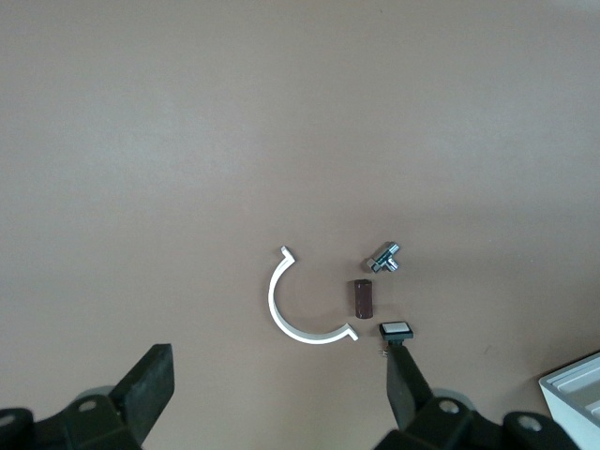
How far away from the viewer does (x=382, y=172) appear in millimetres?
598

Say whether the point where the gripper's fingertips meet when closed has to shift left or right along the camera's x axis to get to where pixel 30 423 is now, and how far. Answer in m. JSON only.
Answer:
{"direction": "left", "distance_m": 0.066}

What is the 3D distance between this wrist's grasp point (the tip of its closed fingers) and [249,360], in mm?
504

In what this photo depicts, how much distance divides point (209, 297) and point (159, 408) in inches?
19.38

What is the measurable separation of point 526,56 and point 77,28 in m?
0.705

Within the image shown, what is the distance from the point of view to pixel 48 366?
0.619 metres

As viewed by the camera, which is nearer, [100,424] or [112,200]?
[100,424]

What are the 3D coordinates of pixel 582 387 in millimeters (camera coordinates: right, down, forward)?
(496, 282, 640)

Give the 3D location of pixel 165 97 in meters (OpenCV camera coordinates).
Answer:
(-0.216, -0.205, 0.567)

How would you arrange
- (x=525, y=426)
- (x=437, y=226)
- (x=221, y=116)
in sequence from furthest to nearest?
(x=437, y=226), (x=221, y=116), (x=525, y=426)

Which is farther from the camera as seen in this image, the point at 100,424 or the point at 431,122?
the point at 431,122

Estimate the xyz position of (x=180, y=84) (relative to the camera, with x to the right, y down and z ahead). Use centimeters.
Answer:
(-19.1, -22.5, 56.5)

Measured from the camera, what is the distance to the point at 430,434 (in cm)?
9.3

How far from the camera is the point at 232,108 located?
57.3 cm

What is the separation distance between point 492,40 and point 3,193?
82.0 centimetres

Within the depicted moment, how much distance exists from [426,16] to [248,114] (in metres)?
0.319

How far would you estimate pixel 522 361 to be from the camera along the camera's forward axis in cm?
65.8

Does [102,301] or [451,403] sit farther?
[102,301]

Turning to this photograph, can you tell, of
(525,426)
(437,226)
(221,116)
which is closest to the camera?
(525,426)

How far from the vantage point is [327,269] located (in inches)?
24.27

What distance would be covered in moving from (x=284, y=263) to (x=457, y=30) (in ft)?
1.520

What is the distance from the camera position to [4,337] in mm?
608

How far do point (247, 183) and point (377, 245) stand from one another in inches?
9.40

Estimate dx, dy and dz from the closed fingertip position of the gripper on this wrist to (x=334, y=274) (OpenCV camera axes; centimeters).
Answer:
(6.3, 1.5, 45.4)

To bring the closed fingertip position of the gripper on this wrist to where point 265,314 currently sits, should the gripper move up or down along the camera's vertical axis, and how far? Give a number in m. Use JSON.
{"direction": "down", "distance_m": 0.084}

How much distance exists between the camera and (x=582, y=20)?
579 mm

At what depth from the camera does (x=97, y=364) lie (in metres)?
0.623
